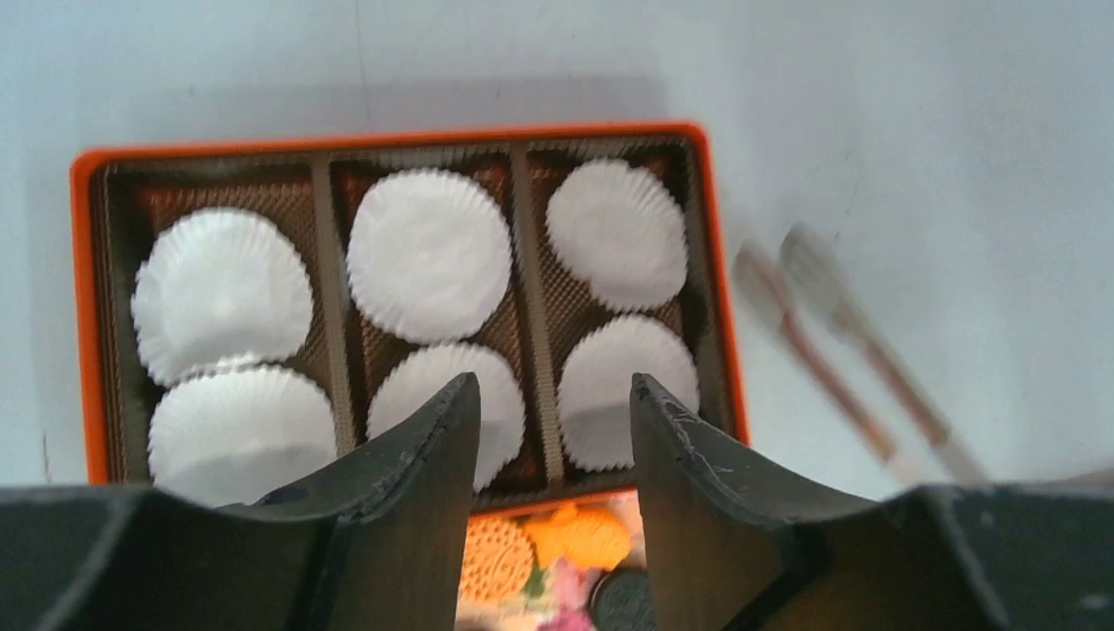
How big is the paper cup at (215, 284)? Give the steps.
Actual size: about 8.8 cm
Endpoints: (199, 210), (234, 365)
Size in pixels = sqrt((234 - 199)^2 + (365 - 210)^2) = 159 px
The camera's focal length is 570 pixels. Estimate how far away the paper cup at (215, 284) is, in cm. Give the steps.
Distance from the camera = focal length * actual size / size in pixels = 570 * 8.8 / 159 = 31.5 cm
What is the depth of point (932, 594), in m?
0.033
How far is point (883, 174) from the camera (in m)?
0.403
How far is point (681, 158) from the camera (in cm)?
33.1
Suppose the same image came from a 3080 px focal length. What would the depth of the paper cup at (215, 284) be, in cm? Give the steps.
Distance from the camera = focal length * actual size / size in pixels = 3080 * 8.8 / 159 = 170.5 cm
